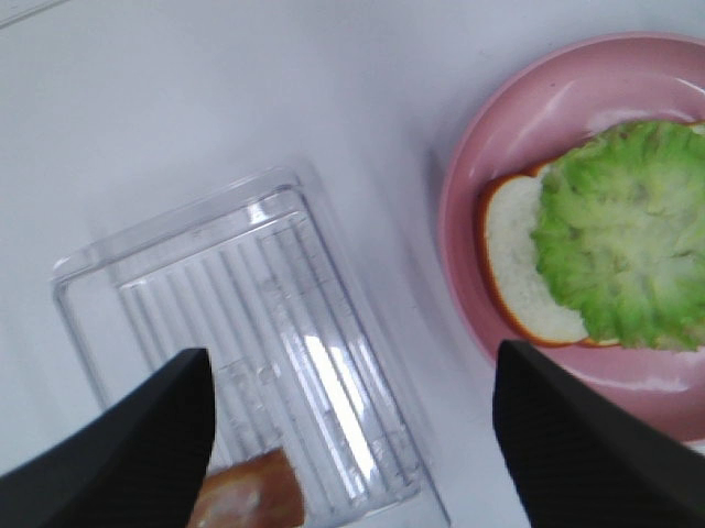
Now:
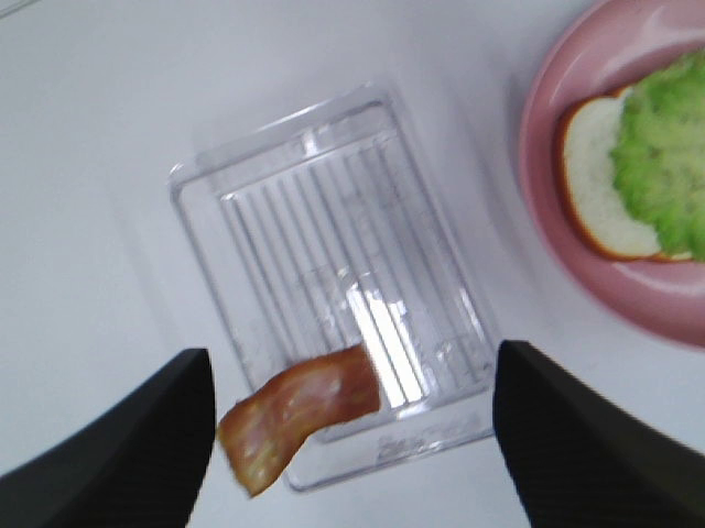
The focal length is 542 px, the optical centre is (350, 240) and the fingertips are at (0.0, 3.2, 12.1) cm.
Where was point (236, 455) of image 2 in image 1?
out of view
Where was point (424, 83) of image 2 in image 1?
[339, 160]
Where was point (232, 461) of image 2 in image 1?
out of view
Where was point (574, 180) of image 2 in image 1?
[497, 263]
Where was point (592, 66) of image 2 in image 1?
[508, 140]
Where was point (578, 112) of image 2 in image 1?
[498, 191]
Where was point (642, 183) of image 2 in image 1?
[565, 265]
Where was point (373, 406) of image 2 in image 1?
[297, 520]
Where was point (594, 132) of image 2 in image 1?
[514, 212]
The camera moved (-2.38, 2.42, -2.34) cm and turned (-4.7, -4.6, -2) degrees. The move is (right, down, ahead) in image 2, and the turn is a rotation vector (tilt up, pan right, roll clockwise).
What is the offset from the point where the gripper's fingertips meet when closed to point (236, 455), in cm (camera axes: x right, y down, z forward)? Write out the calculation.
Same point in image 1: out of view, so can't triangulate
Estimated depth ≈ 26.5 cm
Right of the camera = (x - centre x) · depth / focal length = (236 - 350) · 26.5 / 542 = -5.6 cm
Down from the camera = (y - centre y) · depth / focal length = (455 - 240) · 26.5 / 542 = 10.5 cm
Offset = (right, down, depth) - fingertips = (-5.6, 10.5, 26.5) - (0.0, 3.2, 12.1) = (-5.6, 7.3, 14.4) cm
Between the fingers? no
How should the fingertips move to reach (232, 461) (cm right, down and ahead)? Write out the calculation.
Same point in image 1: out of view, so can't triangulate
Estimated depth ≈ 26.3 cm
Right of the camera = (x - centre x) · depth / focal length = (232 - 350) · 26.3 / 542 = -5.7 cm
Down from the camera = (y - centre y) · depth / focal length = (461 - 240) · 26.3 / 542 = 10.7 cm
Offset = (right, down, depth) - fingertips = (-5.7, 10.7, 26.3) - (0.0, 3.2, 12.1) = (-5.7, 7.5, 14.2) cm
Between the fingers? no
